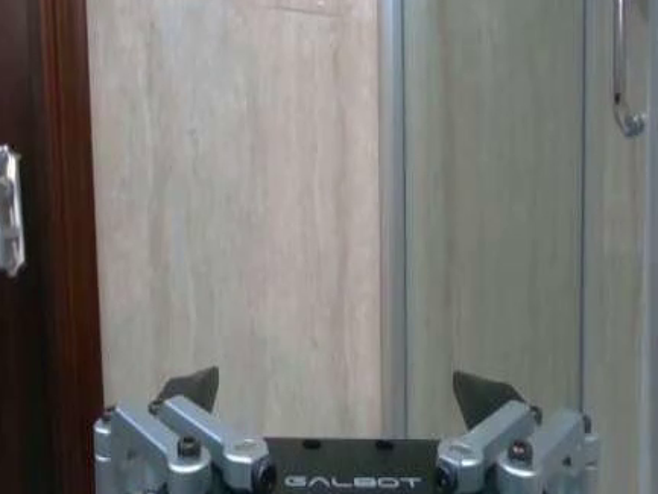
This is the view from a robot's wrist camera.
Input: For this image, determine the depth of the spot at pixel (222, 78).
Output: 0.791 metres
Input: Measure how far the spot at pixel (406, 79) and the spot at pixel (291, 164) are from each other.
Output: 0.246 metres
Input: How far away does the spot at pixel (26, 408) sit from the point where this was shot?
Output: 0.788 metres
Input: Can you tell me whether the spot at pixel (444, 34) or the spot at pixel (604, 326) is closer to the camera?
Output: The spot at pixel (604, 326)
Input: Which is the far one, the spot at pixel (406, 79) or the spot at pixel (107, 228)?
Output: The spot at pixel (406, 79)
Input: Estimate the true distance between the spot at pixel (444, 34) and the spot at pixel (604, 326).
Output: 0.422 metres
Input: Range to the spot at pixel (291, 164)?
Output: 0.853 metres
